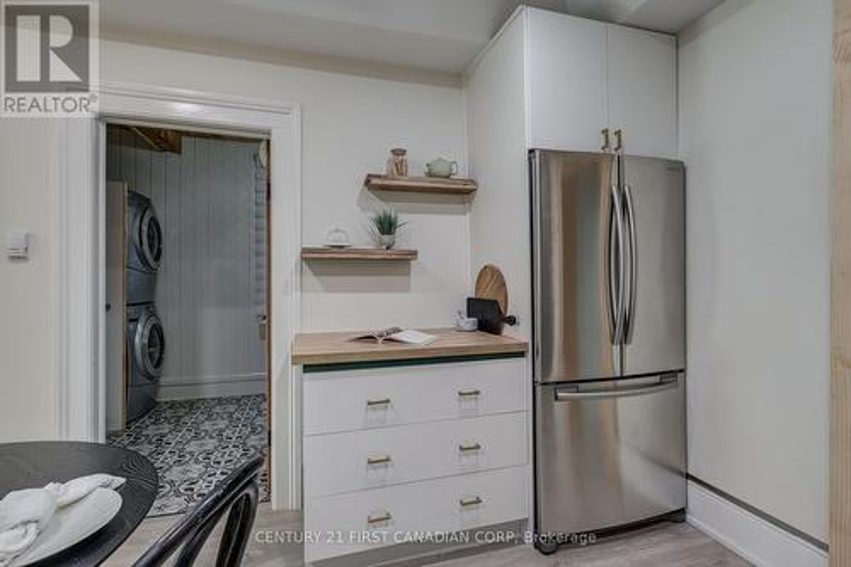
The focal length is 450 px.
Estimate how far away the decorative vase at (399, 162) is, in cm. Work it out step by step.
Edges: (397, 147), (397, 177)
Physical size: about 16.6 cm
Apparent size = 177 - 147 = 30 px
Depth = focal length * physical size / apparent size = 450 * 16.6 / 30 = 249.0 cm
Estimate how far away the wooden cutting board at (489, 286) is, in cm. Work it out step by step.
Edges: (483, 265), (506, 315)
Physical size: about 29.4 cm
Apparent size = sqrt((506 - 483)^2 + (315 - 265)^2) = 55 px
Depth = focal length * physical size / apparent size = 450 * 29.4 / 55 = 240.5 cm
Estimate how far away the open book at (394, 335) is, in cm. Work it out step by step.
Edges: (352, 337), (434, 341)
Physical size: about 38.3 cm
Apparent size = sqrt((434 - 352)^2 + (341 - 337)^2) = 82 px
Depth = focal length * physical size / apparent size = 450 * 38.3 / 82 = 210.2 cm
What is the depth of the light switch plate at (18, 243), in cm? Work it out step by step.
Edges: (17, 230), (17, 260)
Physical size: about 14.1 cm
Apparent size = 260 - 230 = 30 px
Depth = focal length * physical size / apparent size = 450 * 14.1 / 30 = 211.5 cm
